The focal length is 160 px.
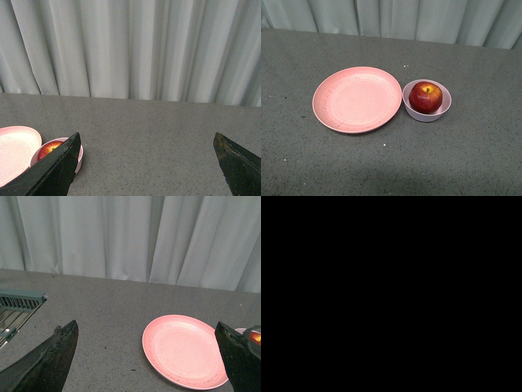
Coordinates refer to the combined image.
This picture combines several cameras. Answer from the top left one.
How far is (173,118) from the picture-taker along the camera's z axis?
1.977 feet

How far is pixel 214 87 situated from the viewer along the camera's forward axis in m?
0.69

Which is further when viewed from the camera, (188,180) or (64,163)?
(188,180)

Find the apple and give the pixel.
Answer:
(48, 149)

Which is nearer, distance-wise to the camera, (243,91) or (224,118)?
(224,118)

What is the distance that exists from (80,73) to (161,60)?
34.3 cm

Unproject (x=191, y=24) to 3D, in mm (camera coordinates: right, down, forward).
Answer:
(215, -267, 571)

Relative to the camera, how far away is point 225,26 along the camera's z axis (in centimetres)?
55.9

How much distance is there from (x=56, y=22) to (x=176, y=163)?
0.60m

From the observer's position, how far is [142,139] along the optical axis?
0.51 meters

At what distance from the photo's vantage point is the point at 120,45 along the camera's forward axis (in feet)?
2.02

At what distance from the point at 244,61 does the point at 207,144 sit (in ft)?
1.20

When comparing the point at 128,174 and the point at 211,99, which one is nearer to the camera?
the point at 128,174

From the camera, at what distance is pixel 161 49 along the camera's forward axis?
25.49 inches

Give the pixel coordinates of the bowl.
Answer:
(80,159)

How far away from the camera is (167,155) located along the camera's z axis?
1.483 feet

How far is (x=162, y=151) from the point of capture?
18.30 inches

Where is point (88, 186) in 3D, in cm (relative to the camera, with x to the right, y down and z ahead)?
(-9.6, 20.1, 37.3)

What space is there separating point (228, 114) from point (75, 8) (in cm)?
68.7
